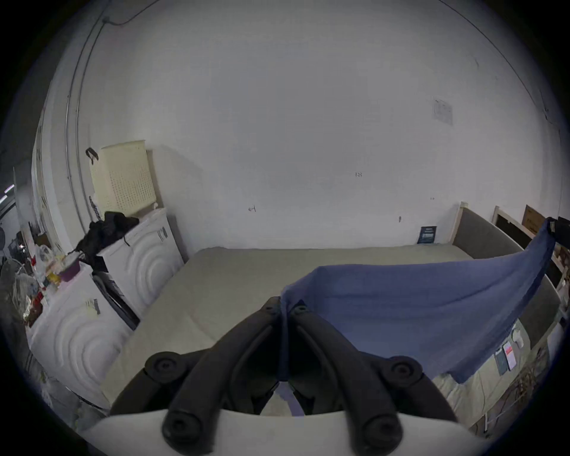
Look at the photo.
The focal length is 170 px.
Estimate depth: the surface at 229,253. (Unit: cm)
106.6cm

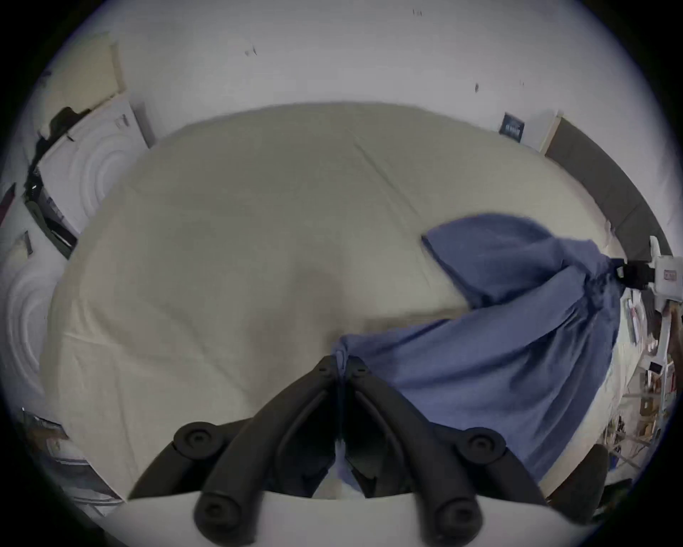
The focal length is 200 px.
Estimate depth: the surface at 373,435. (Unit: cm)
6.2cm

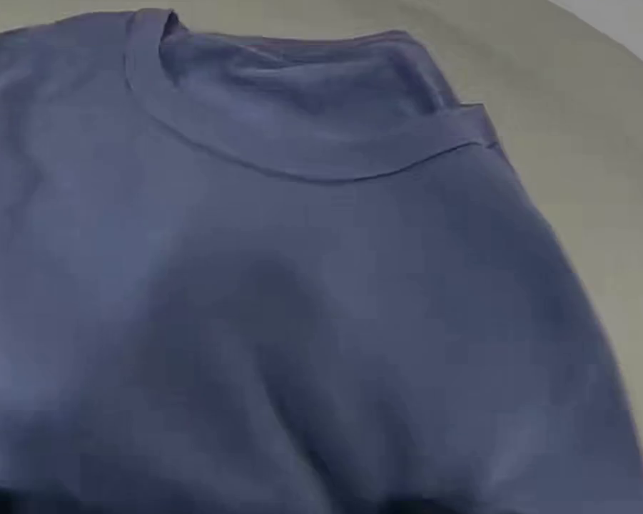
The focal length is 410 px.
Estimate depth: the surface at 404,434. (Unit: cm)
10.4cm

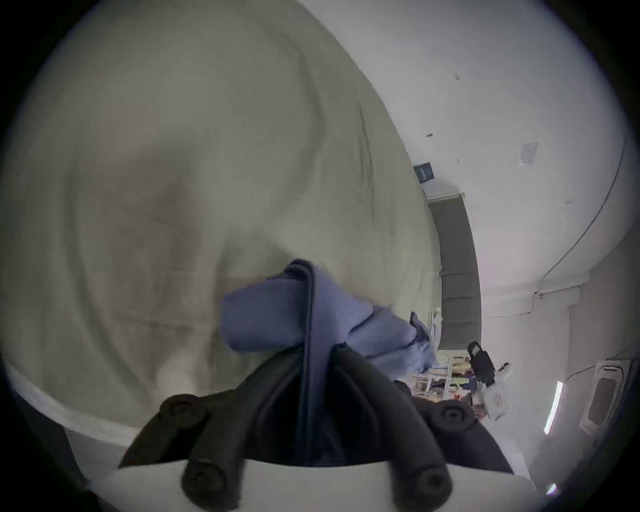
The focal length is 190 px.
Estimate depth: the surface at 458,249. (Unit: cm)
108.9cm

